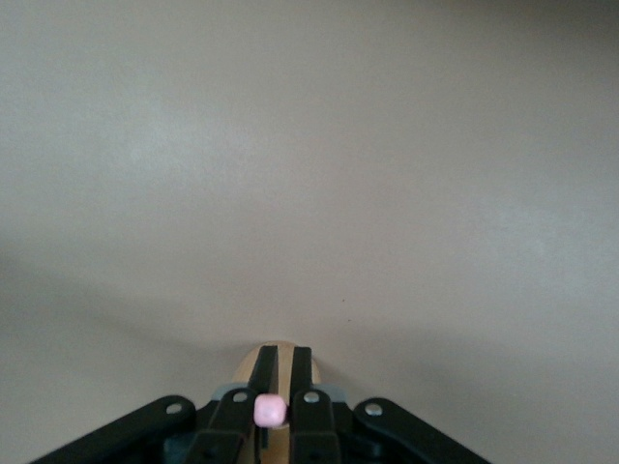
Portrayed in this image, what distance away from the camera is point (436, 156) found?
34.2 centimetres

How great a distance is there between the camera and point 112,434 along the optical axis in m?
0.099

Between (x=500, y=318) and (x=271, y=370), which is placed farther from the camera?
(x=500, y=318)

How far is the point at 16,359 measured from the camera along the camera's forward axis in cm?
34.4

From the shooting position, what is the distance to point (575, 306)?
34.2cm

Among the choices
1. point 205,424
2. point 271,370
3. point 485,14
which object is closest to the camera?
point 205,424

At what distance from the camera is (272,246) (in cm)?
34.3

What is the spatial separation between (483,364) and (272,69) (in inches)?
13.16

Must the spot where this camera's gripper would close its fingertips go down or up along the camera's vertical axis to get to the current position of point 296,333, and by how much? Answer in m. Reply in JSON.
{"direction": "down", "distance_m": 0.032}

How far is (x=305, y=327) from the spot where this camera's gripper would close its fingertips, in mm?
181

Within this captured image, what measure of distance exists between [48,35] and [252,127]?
20.6 centimetres

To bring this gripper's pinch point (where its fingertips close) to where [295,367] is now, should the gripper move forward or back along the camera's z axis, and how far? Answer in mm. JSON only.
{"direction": "back", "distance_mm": 23}

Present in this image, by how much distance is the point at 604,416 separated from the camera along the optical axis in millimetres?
343

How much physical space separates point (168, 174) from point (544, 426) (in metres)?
0.418

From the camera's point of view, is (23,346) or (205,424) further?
(23,346)

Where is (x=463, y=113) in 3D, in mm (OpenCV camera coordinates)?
(139, -110, 341)

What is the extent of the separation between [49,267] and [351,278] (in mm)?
279

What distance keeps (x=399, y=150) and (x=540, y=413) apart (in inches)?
10.86

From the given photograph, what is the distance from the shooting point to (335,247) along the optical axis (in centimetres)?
34.3

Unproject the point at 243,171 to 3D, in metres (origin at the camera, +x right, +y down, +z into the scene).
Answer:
(-0.063, -0.057, 0.342)

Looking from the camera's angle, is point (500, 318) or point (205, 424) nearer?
point (205, 424)

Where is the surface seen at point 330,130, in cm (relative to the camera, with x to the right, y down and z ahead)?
(1.7, -9.4, 34.2)

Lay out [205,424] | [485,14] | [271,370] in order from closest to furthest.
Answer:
[205,424], [271,370], [485,14]

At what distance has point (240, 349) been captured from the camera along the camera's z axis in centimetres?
34.4

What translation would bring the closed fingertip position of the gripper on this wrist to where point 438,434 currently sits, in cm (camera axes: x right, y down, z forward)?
(4.5, -0.6, -6.4)

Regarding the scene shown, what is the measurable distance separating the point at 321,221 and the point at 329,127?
87 mm

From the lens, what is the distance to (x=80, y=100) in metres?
0.342
